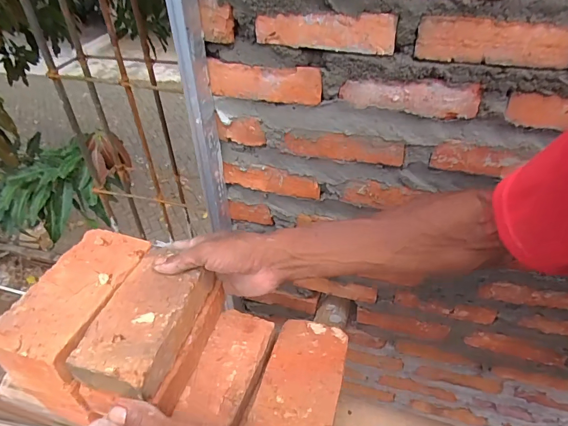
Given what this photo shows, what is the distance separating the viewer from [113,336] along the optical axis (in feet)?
1.19

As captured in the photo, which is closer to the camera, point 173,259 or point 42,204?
point 173,259

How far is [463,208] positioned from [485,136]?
106 millimetres

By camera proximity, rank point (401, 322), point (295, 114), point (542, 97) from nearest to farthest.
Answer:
point (542, 97)
point (295, 114)
point (401, 322)

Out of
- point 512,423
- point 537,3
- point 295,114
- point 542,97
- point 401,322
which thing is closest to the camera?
point 537,3

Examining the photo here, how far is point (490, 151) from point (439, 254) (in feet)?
0.47

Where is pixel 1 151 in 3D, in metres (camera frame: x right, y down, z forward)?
(-1.186, -0.258, 1.696)

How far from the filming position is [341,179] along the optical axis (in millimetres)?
515

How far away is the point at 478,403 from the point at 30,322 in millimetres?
748

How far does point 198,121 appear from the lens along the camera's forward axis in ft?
1.60

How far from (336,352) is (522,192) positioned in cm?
26.3

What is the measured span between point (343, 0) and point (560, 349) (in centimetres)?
59.6

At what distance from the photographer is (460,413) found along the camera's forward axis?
76.3 centimetres

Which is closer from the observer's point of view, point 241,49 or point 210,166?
point 241,49

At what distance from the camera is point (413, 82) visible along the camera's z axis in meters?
0.42

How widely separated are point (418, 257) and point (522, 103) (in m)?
0.20

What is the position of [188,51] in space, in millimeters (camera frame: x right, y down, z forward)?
(-104, -177, 432)

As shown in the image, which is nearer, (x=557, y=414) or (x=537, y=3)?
(x=537, y=3)

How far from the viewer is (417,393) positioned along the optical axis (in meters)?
0.76

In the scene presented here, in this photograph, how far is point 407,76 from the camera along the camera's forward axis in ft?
1.35

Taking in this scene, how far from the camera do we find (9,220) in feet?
5.90

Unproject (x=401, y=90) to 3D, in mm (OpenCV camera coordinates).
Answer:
(130, -135, 424)

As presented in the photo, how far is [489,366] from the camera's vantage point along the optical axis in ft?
2.15
